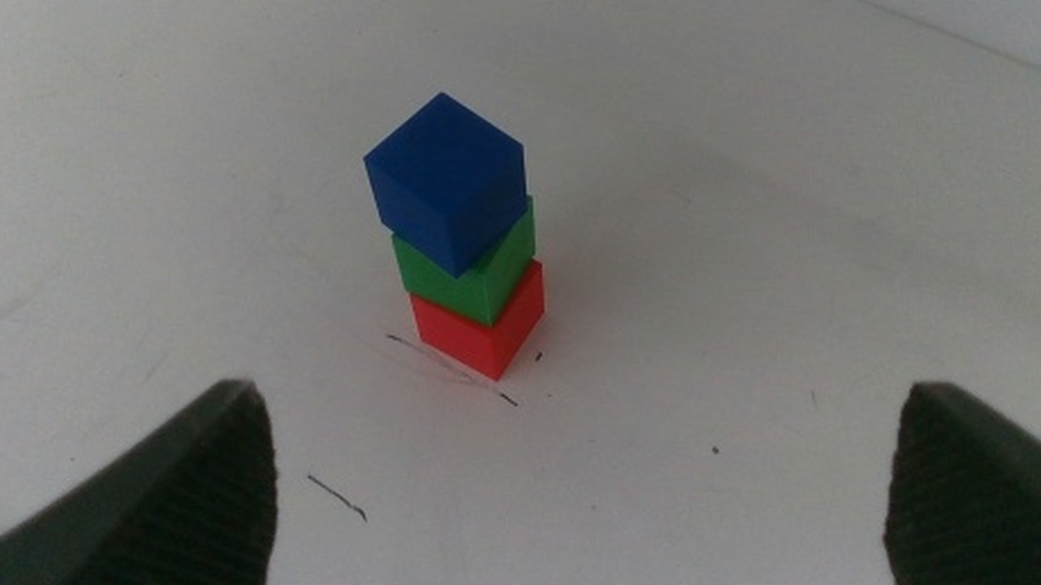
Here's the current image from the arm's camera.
### How far is the green cube at (472, 293) from the blue cube at (447, 166)? A rough figure will do.
Close to 7 centimetres.

### How wide should I open the fingers to get around the blue cube at (447, 166)? A rough figure will do.
roughly 7 centimetres

